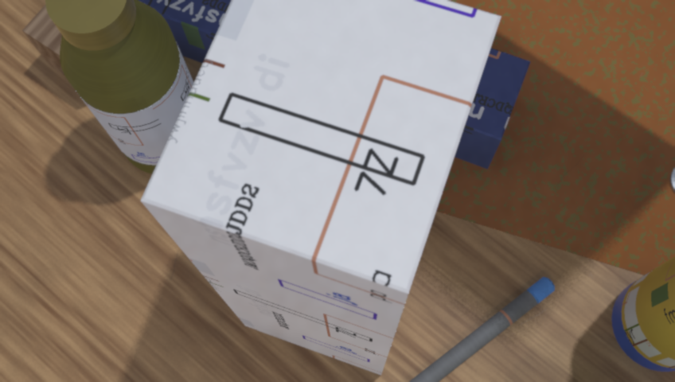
Looking at this photo, what's the depth of the point at column 197, row 39? Answer in cm.
40.2 cm

Looking at this photo, what's the depth of the box near column 321, row 161? Answer in cm.
19.7 cm

Looking at this photo, what's the depth of the bottle near column 124, row 71? Answer in cm.
31.5 cm

Looking at this photo, what's the depth of the point at column 243, row 88? Answer in cm.
20.4 cm

Looking at this photo, what's the depth of the point at column 661, row 297? Answer in cm.
32.0 cm

Looking at this photo, what's the depth of the point at column 204, row 245? Answer in cm.
22.2 cm

Depth to the point at column 472, row 350, please. Answer in cm.
37.2 cm

